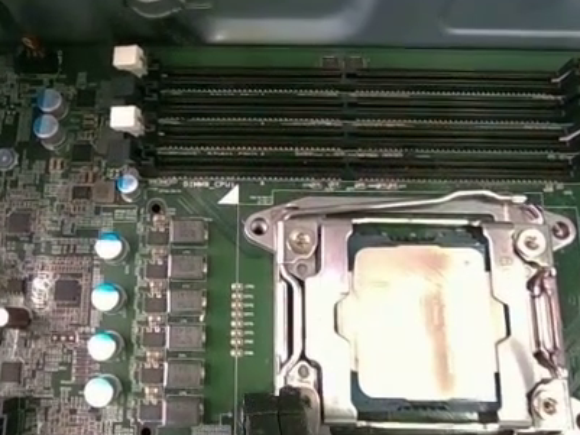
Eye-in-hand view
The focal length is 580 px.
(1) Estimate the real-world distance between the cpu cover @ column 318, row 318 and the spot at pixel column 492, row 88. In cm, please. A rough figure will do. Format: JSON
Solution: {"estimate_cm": 10}
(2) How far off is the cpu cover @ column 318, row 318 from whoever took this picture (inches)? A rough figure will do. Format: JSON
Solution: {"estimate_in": 7}
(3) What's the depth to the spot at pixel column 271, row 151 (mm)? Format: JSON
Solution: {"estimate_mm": 184}
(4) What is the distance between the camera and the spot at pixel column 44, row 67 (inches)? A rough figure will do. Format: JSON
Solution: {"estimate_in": 7}
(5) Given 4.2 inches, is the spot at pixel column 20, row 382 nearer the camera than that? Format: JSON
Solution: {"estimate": false}
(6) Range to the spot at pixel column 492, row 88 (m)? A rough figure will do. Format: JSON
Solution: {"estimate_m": 0.19}
